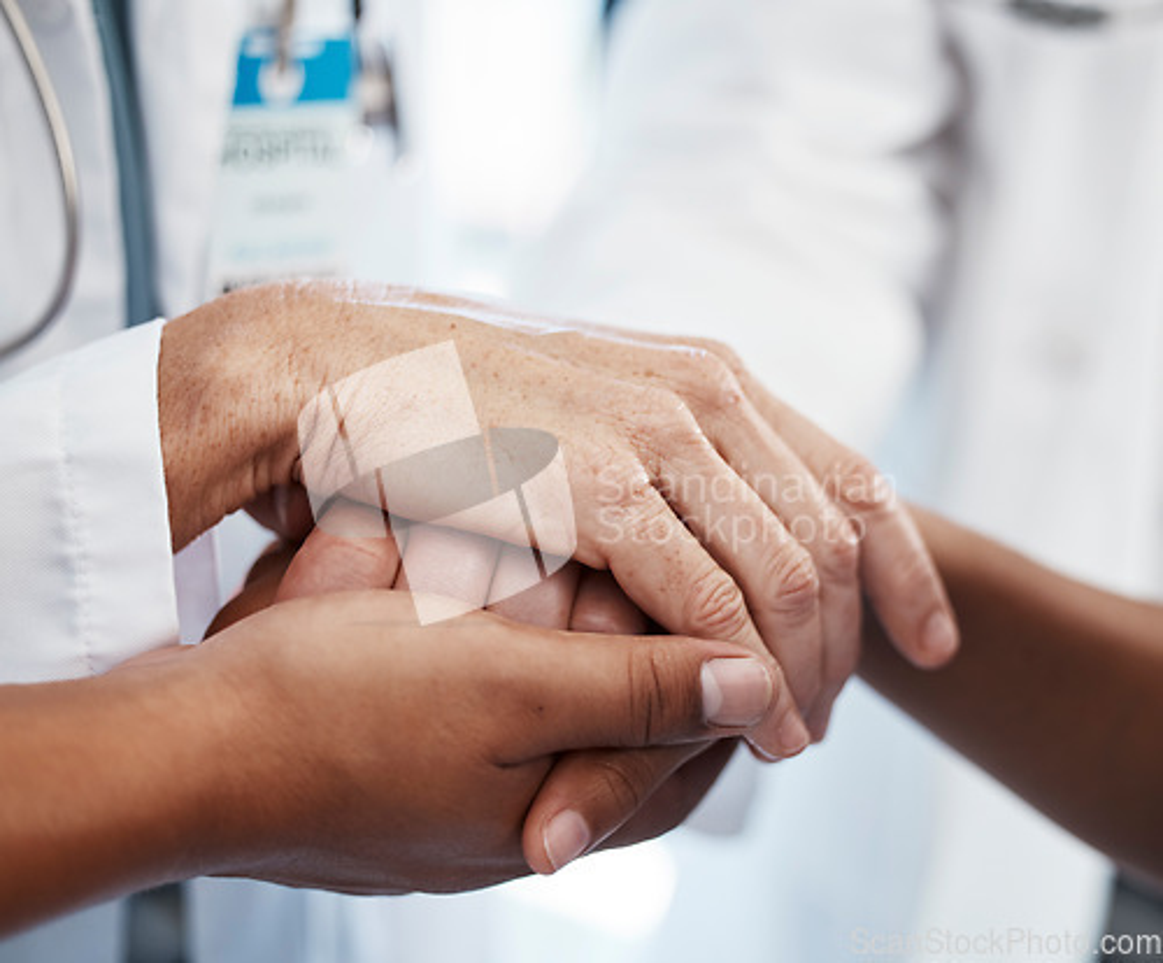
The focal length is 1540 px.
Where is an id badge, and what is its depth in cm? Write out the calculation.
Location: (287, 163)
Edge pixels: (268, 280), (305, 38)
Span in pixels = √((305 − 268)² + (280 − 38)²) = 245 px
Real span ≈ 8.5 cm
Depth = focal length × real span / span in pixels = 1540 × 8.5 / 245 = 53.4 cm
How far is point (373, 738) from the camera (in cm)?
34.2
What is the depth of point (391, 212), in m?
0.631
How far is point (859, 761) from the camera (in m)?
0.685
